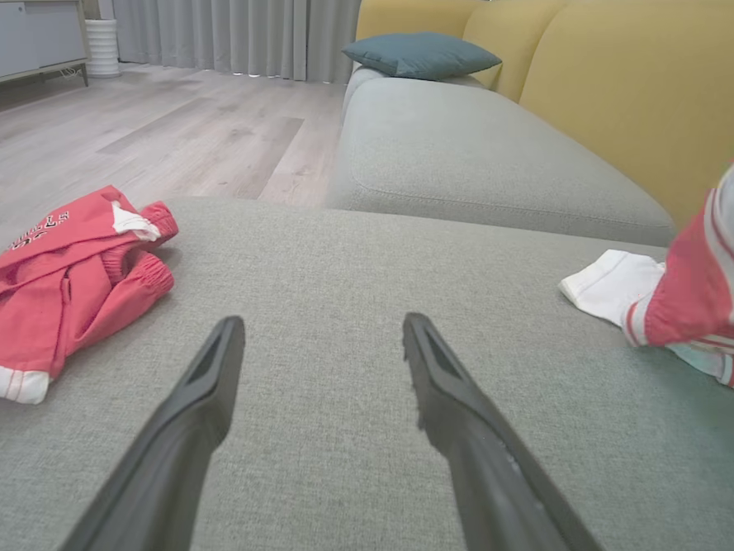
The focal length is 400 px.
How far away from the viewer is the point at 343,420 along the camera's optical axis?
0.217m

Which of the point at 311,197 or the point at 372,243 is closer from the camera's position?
the point at 372,243

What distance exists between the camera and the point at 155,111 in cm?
211.8

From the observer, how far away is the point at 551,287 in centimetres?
35.3

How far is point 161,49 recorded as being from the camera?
332.1 centimetres

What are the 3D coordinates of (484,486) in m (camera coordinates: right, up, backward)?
(0.018, -0.033, -0.063)

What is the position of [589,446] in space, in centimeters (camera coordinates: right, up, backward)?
(12.0, -9.2, -22.5)

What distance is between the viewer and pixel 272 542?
0.165 m

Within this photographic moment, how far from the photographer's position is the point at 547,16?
4.862ft

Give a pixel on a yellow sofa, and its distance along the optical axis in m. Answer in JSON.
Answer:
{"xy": [585, 68], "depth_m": 1.138}

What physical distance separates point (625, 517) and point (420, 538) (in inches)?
3.99

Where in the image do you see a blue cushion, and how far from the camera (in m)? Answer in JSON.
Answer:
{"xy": [419, 55], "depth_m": 1.578}

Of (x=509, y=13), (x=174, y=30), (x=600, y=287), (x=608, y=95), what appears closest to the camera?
(x=600, y=287)

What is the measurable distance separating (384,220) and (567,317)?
0.698 feet

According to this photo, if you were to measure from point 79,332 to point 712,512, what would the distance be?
1.158 feet

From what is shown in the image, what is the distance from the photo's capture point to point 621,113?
95.5cm

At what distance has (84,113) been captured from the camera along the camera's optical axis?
1.932m

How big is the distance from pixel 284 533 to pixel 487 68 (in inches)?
79.39

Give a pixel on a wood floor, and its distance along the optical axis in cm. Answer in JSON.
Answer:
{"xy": [40, 150], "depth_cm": 146.1}

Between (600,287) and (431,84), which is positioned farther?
(431,84)
